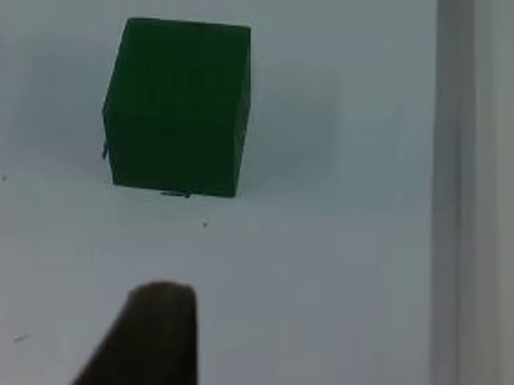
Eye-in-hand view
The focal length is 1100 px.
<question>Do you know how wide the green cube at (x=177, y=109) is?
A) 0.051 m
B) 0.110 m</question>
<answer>A</answer>
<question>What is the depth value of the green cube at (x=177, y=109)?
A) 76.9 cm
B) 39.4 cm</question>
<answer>B</answer>
